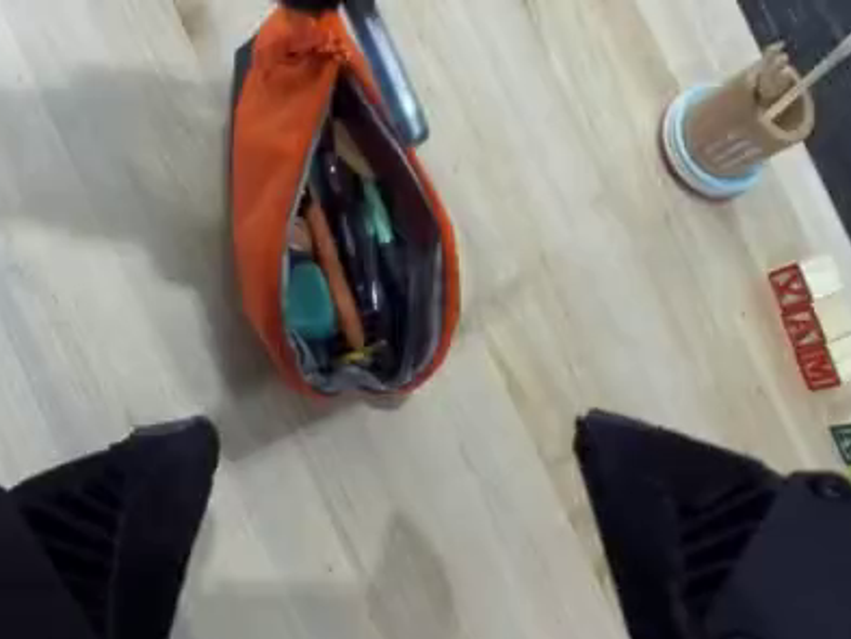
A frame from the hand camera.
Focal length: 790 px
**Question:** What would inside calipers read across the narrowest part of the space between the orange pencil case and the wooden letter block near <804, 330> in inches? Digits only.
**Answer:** 11.4

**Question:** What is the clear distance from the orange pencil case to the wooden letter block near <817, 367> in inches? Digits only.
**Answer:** 11.7

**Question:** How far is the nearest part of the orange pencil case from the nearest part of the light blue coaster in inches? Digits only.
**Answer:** 8.6

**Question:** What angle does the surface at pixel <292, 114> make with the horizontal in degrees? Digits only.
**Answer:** 55

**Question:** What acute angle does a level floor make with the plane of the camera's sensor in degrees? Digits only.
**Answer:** 23

